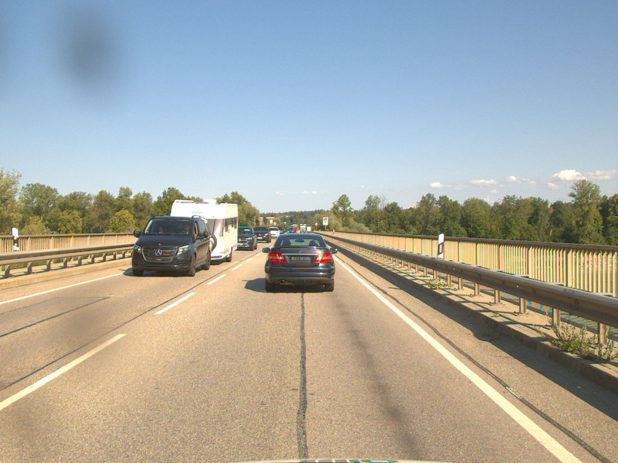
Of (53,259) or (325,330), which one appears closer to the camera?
(325,330)

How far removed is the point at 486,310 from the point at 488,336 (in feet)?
5.49

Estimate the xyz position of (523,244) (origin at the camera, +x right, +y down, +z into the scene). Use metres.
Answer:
(4.57, 0.25, 13.27)

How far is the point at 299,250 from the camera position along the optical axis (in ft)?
46.2

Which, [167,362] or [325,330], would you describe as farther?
[325,330]

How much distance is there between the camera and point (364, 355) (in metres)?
7.28

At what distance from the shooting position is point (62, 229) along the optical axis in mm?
22935

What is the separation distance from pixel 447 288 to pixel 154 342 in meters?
7.29

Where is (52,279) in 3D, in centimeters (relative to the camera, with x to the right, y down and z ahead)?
(-712, 128, 1743)

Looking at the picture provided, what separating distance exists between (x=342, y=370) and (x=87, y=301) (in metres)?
7.66

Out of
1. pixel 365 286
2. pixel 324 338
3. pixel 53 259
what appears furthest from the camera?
pixel 53 259

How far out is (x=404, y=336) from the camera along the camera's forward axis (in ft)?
27.7

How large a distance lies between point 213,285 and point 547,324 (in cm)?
940

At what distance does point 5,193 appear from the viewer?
2170cm

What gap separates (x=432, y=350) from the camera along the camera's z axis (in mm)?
7553

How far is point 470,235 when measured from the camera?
17.1m

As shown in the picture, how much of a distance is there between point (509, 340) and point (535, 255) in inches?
192

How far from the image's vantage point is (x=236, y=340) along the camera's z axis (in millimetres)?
8296

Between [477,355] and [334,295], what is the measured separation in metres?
6.65

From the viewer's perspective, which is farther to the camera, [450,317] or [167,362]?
[450,317]

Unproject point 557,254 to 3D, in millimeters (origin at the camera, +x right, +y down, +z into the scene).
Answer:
(4578, 410, 11429)

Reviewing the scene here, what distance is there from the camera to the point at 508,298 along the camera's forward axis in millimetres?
11325

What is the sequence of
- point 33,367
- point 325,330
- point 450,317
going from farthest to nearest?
point 450,317 > point 325,330 > point 33,367
